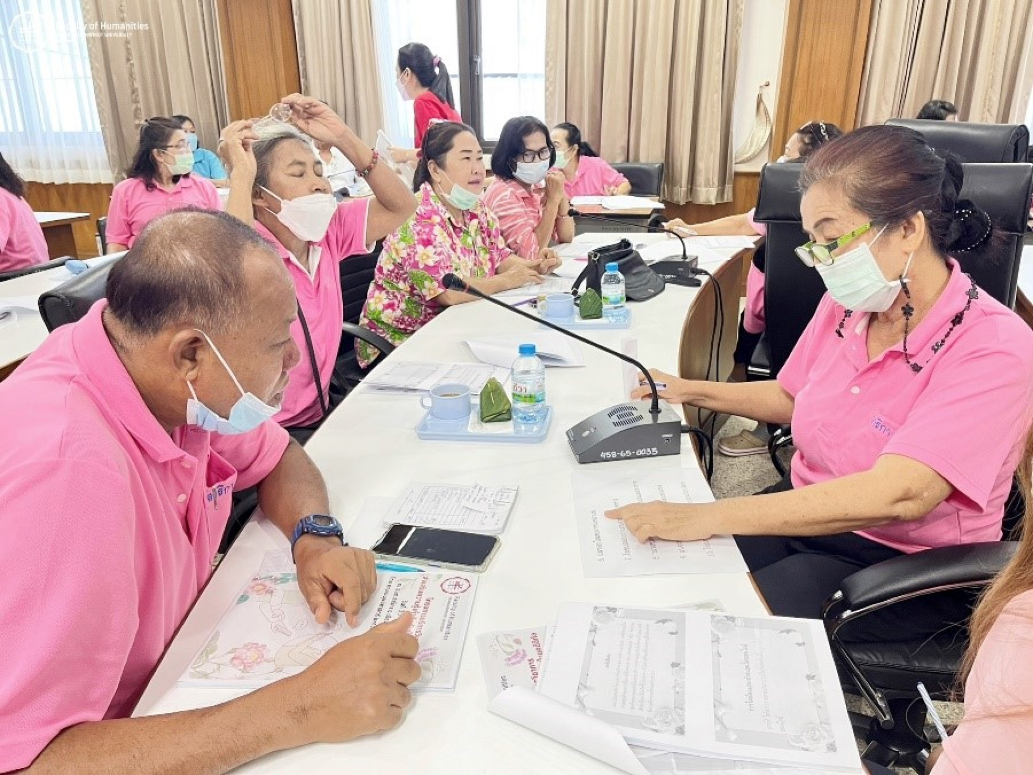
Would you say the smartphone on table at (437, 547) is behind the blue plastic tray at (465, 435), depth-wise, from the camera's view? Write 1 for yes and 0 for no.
0

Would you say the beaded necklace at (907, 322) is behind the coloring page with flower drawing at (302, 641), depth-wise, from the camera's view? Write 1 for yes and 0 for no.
1

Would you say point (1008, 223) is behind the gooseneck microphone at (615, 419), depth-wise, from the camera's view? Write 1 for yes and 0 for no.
1

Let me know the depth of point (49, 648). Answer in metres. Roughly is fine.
0.91 m

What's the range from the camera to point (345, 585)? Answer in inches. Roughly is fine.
44 in

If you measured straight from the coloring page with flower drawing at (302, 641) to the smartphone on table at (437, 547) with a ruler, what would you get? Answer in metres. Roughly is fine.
0.20 m

